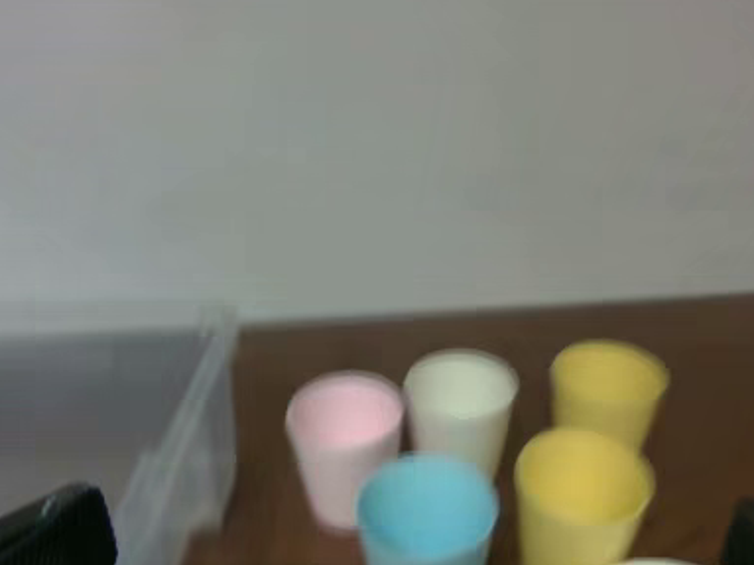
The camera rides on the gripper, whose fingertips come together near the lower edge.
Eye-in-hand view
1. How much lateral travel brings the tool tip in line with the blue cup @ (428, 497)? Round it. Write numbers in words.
Right by one centimetre.
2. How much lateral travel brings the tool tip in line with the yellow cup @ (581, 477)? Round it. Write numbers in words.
Right by eleven centimetres.
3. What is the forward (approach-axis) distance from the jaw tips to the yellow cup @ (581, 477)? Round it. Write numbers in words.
Twenty-five centimetres.
